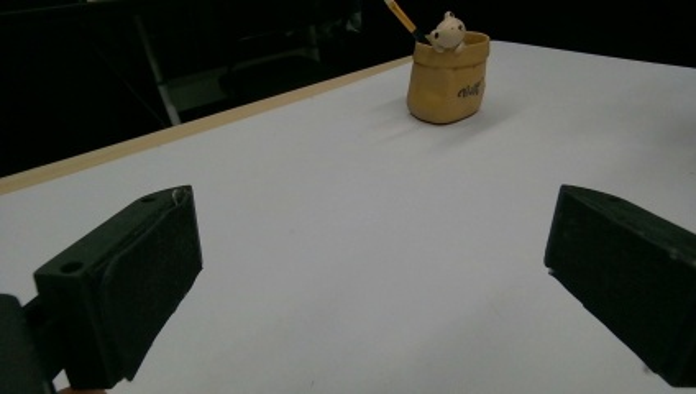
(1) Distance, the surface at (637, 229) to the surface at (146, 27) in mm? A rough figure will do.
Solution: 1688
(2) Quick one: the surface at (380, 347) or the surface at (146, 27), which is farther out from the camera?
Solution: surface at (146, 27)
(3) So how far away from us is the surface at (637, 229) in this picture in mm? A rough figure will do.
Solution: 71
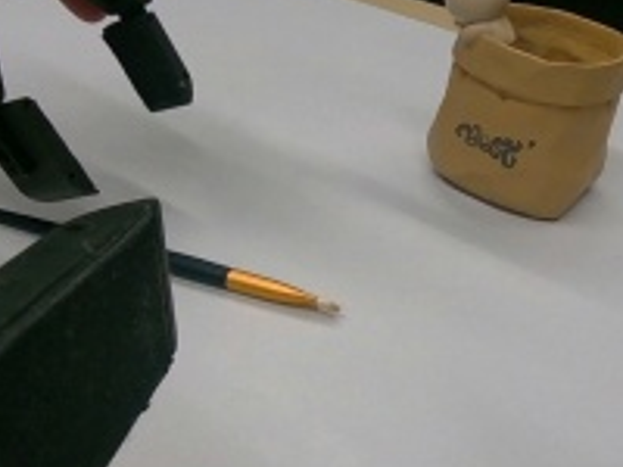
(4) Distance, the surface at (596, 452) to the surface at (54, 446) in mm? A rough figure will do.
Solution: 176
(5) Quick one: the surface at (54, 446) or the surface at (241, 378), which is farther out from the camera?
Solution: surface at (241, 378)
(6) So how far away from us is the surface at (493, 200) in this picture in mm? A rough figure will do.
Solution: 301
